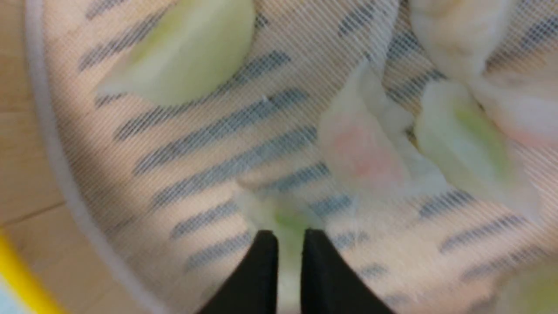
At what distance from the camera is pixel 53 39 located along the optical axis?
131 mm

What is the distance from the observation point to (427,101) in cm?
11.6

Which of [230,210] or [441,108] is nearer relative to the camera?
[441,108]

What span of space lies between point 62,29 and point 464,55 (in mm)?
126

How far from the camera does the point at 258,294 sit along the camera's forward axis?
0.081 m

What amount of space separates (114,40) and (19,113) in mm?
37

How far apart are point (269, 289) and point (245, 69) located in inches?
2.89

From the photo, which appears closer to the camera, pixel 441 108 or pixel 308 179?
pixel 441 108

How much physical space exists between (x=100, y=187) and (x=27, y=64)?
46mm

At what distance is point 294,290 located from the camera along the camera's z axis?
143 mm

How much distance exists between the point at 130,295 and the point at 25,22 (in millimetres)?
97

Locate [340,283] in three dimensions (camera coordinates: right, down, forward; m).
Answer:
(0.013, 0.026, 0.085)

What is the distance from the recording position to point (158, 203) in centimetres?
14.1

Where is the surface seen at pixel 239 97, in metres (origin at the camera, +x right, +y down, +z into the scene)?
(-0.014, -0.022, 0.132)

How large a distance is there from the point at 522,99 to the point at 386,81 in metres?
0.040

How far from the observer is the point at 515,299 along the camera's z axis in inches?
5.29

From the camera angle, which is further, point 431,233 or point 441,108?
point 431,233

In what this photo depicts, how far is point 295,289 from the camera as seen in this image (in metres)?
0.143

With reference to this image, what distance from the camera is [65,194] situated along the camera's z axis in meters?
0.137

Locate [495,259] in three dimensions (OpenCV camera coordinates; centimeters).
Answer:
(7.3, 3.4, 13.5)

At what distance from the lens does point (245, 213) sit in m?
0.140
